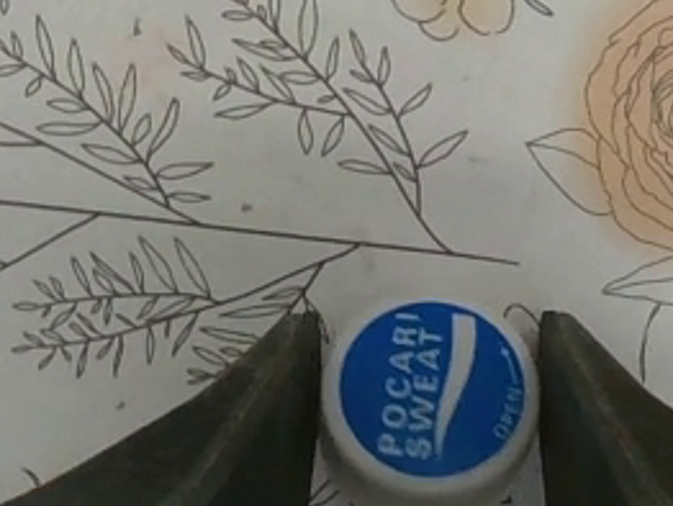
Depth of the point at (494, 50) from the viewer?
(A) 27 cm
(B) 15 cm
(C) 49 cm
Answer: (B)
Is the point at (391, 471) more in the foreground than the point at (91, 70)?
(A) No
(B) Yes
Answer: (B)
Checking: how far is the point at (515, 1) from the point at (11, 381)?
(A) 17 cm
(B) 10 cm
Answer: (B)
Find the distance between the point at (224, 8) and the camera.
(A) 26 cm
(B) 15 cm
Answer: (B)
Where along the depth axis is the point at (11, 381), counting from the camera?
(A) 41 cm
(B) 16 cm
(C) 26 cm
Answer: (B)
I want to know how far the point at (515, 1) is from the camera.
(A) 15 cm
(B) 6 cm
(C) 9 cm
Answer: (A)
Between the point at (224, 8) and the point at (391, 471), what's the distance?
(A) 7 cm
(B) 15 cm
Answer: (A)
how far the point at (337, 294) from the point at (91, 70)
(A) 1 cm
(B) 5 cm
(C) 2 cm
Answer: (B)
